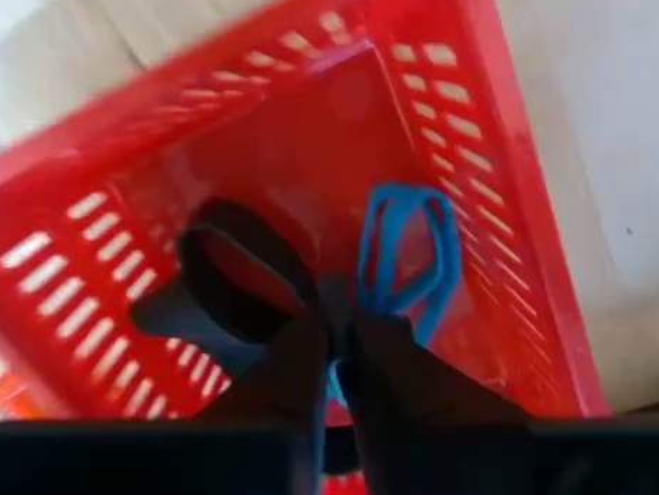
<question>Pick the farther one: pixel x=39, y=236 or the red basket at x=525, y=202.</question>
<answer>Pixel x=39, y=236 is farther.</answer>
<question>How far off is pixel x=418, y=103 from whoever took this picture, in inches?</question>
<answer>I'd say 4.5 in.</answer>
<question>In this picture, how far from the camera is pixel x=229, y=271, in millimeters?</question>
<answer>It's roughly 147 mm from the lens.</answer>
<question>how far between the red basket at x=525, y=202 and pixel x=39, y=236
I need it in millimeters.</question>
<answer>roughly 108 mm</answer>
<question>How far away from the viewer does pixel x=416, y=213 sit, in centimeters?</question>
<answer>About 14.0 cm from the camera.</answer>
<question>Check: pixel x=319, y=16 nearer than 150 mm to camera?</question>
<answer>Yes.</answer>
